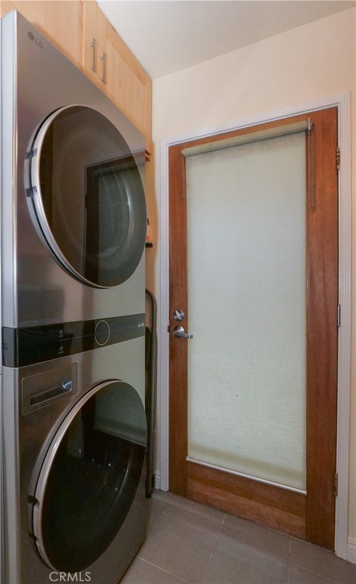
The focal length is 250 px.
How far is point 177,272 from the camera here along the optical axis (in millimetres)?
1526

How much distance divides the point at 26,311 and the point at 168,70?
1.69m

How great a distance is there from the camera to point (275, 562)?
1129 millimetres

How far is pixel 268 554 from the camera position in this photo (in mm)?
1161

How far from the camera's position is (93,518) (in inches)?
33.1

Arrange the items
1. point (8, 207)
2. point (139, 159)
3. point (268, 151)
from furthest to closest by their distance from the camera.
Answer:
point (268, 151)
point (139, 159)
point (8, 207)

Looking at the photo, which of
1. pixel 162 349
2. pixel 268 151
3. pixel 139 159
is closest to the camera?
pixel 139 159

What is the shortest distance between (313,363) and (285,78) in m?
1.45

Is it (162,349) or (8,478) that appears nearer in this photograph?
(8,478)

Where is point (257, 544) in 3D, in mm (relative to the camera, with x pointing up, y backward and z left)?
(-1204, -1206, -377)

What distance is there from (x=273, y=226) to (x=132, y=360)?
966 millimetres

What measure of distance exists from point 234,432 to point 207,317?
25.7 inches

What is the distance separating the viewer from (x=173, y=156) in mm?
1539

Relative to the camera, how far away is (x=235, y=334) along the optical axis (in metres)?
1.40

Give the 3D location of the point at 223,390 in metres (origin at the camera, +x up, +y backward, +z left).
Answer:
(-0.56, -1.43, -0.26)

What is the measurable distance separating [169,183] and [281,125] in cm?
65

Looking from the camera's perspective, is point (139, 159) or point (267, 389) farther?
point (267, 389)

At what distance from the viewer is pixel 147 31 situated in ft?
4.24

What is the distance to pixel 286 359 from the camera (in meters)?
1.30

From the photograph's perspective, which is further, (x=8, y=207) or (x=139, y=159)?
(x=139, y=159)

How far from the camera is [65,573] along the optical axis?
2.40 ft

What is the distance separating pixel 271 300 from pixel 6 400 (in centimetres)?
118

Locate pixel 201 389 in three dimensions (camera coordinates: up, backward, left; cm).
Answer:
(-57, -149, -14)
